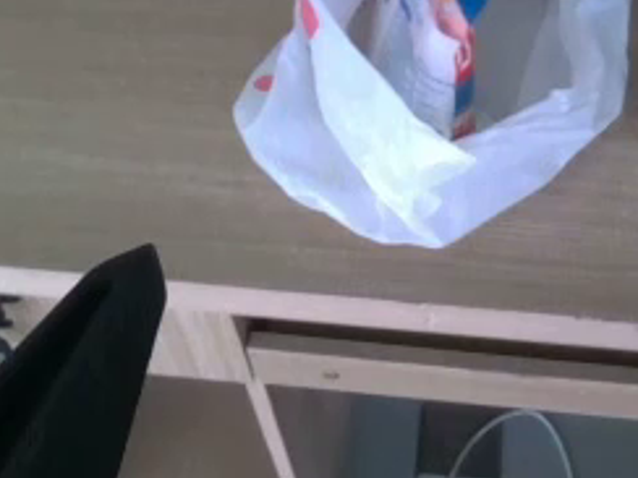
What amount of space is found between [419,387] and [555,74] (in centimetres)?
22.3

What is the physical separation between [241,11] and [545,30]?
0.682ft

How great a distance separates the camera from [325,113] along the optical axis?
1.564ft

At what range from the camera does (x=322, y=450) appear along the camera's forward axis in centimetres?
93.5

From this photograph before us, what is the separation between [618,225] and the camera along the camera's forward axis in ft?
1.60

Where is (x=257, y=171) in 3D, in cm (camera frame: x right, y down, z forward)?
(-3.6, -3.9, 53.0)

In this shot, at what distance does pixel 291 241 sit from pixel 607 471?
0.78 m

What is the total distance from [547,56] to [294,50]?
16.8 centimetres

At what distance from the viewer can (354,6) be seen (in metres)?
0.48

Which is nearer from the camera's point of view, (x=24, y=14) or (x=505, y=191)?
(x=505, y=191)

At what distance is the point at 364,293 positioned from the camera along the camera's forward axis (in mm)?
469

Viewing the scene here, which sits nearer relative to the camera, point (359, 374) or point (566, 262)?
point (566, 262)

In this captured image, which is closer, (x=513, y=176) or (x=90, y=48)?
(x=513, y=176)

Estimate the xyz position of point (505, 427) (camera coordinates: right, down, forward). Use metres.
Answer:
(0.252, 0.257, 1.146)

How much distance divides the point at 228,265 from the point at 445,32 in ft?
0.56

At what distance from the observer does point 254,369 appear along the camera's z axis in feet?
1.94

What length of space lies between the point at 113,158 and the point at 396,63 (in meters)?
0.18

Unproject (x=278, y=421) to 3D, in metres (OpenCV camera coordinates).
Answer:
(-0.032, 0.149, 0.698)

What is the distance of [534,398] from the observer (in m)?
0.57

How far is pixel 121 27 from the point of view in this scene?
0.62m

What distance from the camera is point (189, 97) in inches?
22.54
